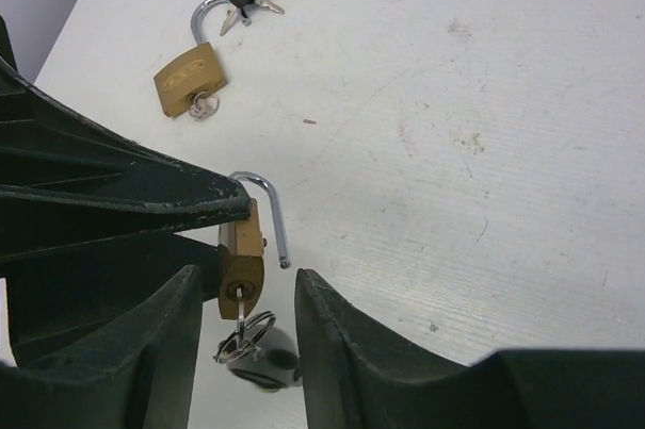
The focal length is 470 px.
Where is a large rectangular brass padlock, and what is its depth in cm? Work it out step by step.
Pixel: (192, 76)
Opposite edges: (160, 98), (218, 59)
Apparent size = sqrt((218 - 160)^2 + (98 - 59)^2) = 70 px
Real size ≈ 6.5 cm
Distance from the camera = focal length * real size / apparent size = 470 * 6.5 / 70 = 43.6 cm
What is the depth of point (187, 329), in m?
0.114
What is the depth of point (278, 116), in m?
0.392
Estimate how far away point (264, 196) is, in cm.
37.2
